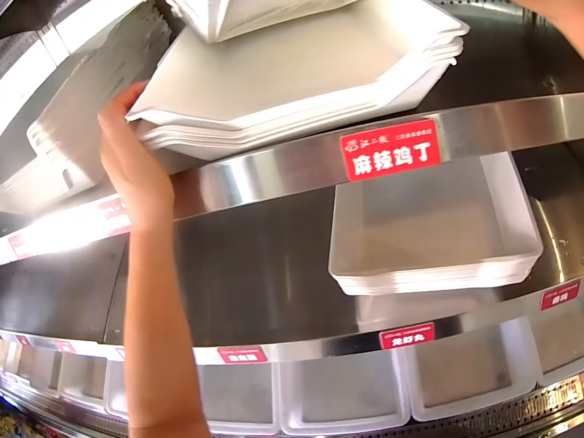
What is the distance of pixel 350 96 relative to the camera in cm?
23.8

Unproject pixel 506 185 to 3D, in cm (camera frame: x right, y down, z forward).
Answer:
(29.6, -4.6, 38.2)

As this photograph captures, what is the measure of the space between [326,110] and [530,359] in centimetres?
68.2

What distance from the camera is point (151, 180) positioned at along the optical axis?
24.1 cm

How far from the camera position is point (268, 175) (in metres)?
4.342

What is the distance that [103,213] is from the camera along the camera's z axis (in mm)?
327

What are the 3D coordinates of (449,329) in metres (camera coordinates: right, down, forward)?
(0.356, 0.257, 0.655)

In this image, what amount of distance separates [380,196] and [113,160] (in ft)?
1.229

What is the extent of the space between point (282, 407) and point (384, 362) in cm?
29.0

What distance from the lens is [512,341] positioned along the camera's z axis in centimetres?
58.4

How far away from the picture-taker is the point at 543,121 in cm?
32.2

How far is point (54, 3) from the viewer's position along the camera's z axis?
0.459m

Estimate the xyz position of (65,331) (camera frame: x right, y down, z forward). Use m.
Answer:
(-1.116, 0.552, 1.249)

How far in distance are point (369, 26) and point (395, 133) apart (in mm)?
203

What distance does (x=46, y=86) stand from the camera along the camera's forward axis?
0.480 metres

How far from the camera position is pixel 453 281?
0.409m
